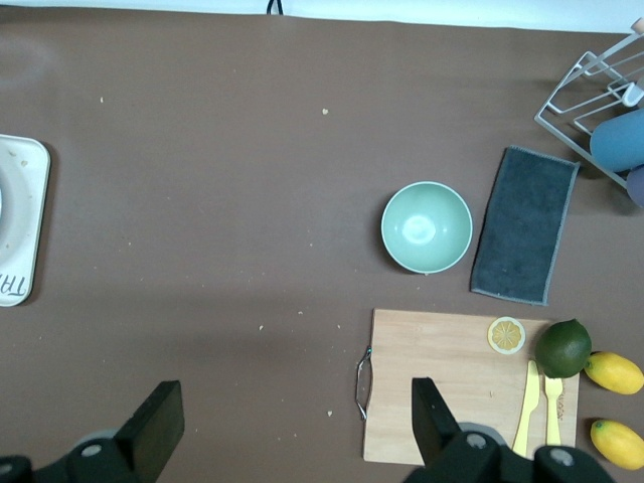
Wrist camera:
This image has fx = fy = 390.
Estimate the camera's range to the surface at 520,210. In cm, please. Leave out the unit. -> 61.2
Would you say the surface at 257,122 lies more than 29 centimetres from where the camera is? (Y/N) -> Y
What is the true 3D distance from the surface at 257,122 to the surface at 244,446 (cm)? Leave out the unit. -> 51.1
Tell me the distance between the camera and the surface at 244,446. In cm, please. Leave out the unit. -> 60.7
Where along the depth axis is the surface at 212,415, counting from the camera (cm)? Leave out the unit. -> 60.8
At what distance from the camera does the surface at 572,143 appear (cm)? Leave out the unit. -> 61.0
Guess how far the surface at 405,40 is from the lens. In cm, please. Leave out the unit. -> 62.0
